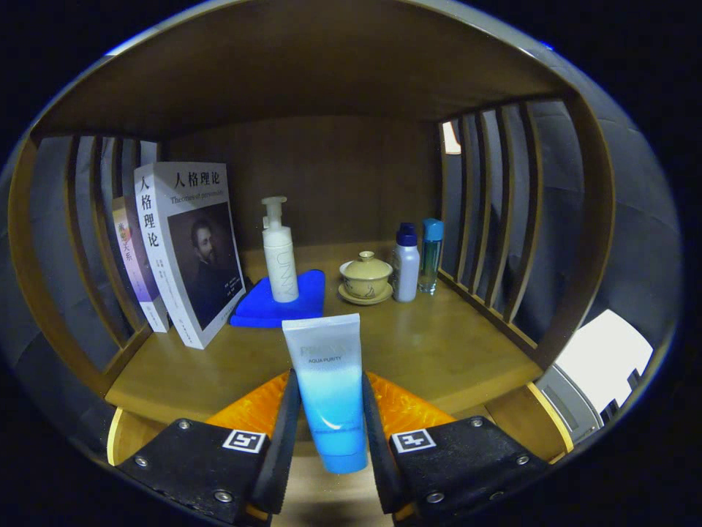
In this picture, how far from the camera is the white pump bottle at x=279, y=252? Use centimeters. 32.7 cm.
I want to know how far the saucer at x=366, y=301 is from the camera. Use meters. 0.356 m.
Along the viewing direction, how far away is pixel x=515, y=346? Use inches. 9.6 in.
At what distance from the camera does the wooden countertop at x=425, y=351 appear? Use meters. 0.262 m.
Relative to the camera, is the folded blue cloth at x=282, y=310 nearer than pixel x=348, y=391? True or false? False.
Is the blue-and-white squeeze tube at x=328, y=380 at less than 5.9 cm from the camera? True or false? False.
